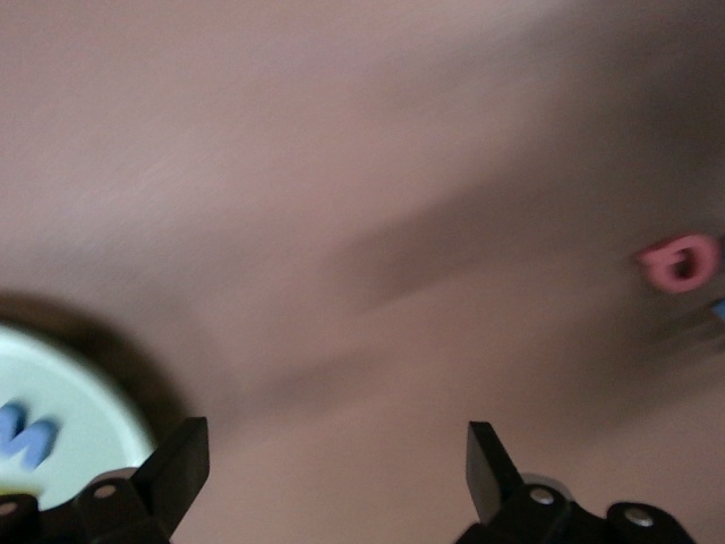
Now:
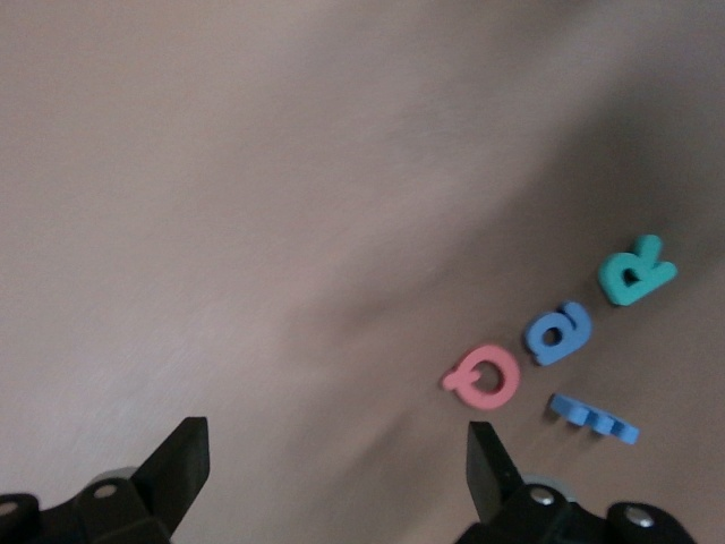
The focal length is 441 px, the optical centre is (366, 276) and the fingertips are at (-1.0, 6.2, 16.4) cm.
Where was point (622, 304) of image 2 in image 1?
out of view
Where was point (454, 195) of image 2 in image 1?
out of view
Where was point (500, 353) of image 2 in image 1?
[707, 245]
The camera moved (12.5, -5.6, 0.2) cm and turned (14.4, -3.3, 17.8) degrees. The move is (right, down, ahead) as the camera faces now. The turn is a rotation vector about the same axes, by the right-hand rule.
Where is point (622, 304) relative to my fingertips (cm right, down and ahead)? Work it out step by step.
Match in image 1: out of view, so can't triangulate
Depth by eye ≈ 22.4 cm
Right of the camera ≈ 13.2 cm
Down from the camera ≈ 1.4 cm
From the fingertips = (right, down, depth) − fingertips = (13.2, 1.4, 22.4) − (-1.0, 6.2, 16.4) = (14.2, -4.8, 6.0) cm
Between the fingers? no
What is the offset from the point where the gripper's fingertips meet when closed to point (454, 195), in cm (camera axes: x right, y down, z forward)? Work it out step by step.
Match in image 1: out of view, so can't triangulate
Depth by eye ≈ 22.4 cm
Right of the camera = (x − centre x) × depth / focal length = (454 − 366) × 22.4 / 441 = 4.5 cm
Down from the camera = (y − centre y) × depth / focal length = (195 − 276) × 22.4 / 441 = -4.1 cm
From the fingertips = (right, down, depth) − fingertips = (4.5, -4.1, 22.4) − (-1.0, 6.2, 16.4) = (5.5, -10.3, 6.0) cm
Between the fingers? no
